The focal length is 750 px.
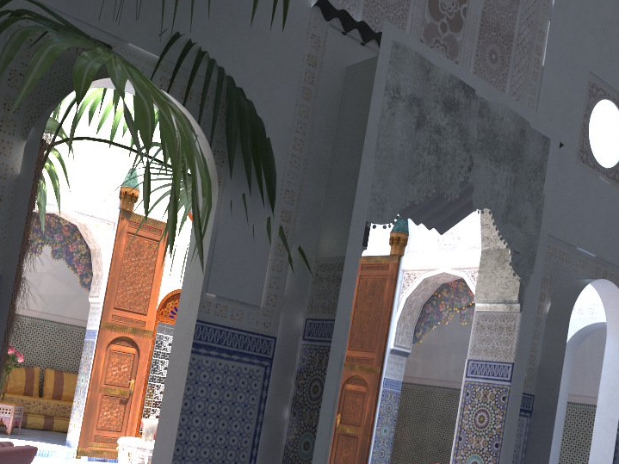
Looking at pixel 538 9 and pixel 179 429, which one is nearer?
pixel 179 429

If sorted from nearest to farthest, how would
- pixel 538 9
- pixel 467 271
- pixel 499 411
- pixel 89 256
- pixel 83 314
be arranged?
pixel 499 411, pixel 538 9, pixel 467 271, pixel 89 256, pixel 83 314

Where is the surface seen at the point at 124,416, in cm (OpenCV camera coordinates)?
(-188, 185, 741)

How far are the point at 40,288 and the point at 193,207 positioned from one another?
774cm

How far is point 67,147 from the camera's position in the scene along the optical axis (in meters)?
7.36

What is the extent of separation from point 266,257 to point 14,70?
113 centimetres

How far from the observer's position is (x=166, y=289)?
789 cm

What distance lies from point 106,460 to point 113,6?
224 inches

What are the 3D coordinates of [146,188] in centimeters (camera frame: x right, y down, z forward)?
(-44, -11, 208)

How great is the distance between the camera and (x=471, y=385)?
12.3 feet

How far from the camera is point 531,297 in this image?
367 centimetres

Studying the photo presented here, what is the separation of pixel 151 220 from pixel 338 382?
5.26 meters

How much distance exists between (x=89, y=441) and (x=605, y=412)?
16.0 feet

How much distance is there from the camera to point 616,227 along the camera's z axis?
4710mm

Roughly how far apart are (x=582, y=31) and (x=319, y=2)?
1954mm

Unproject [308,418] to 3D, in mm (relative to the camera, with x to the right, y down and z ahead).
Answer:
(-2, 748, 2968)

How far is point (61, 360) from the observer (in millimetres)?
9427

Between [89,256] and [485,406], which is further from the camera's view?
[89,256]

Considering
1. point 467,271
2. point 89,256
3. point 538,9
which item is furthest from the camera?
point 89,256

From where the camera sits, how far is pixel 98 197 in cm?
751

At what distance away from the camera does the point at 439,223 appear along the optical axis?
4.69 m

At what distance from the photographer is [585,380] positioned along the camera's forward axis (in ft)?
26.9

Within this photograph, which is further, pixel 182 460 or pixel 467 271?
pixel 467 271
